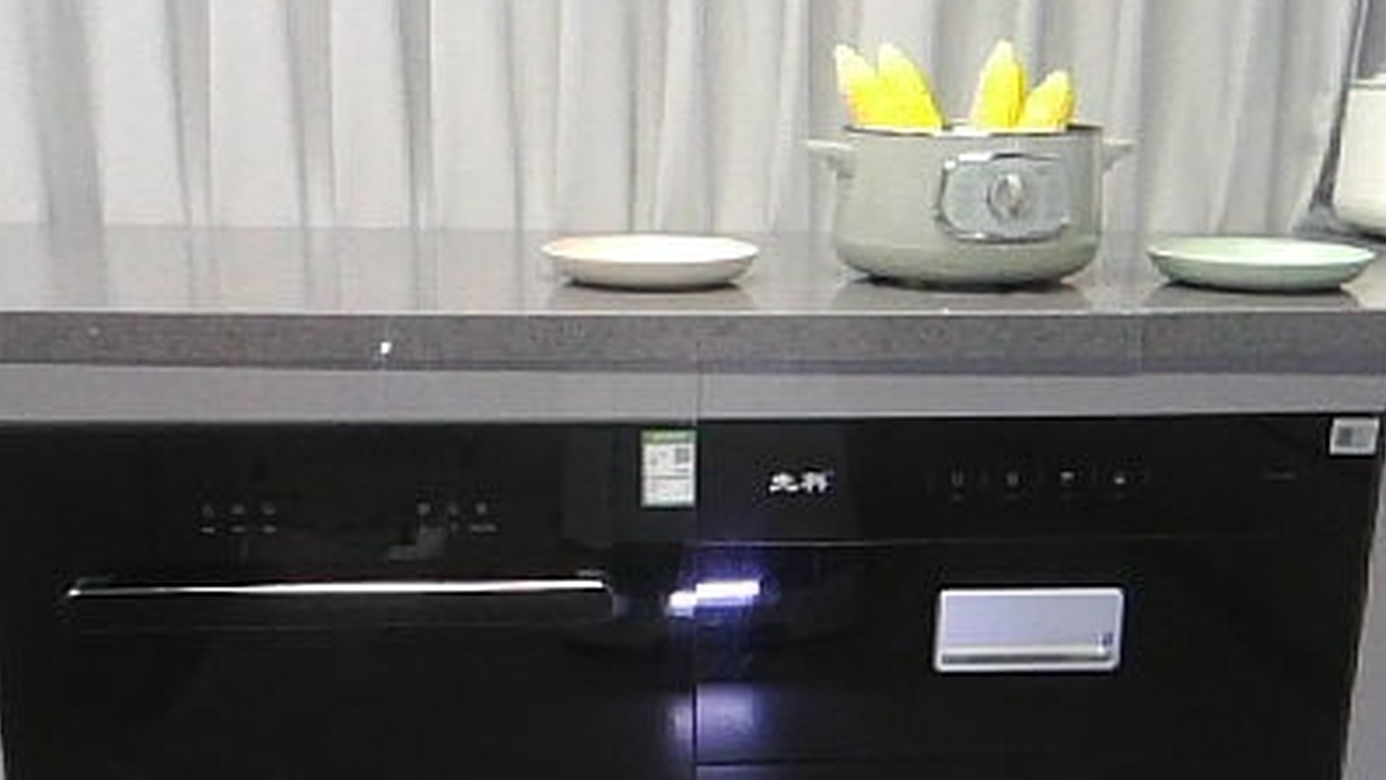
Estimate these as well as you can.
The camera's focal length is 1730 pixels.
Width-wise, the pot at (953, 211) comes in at 13 cm.
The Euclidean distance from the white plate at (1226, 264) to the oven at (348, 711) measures 86 cm.
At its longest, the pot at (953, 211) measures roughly 23 cm.
